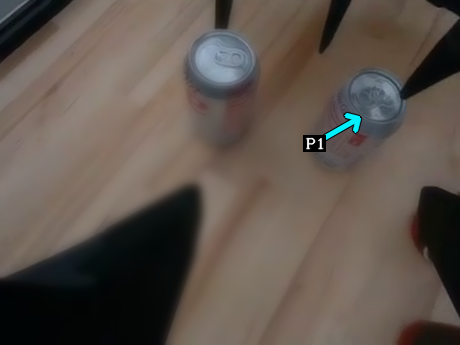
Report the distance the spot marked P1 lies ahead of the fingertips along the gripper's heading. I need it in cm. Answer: Approximately 19.9 centimeters
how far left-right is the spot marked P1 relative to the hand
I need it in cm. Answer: Right by 5.4 centimeters
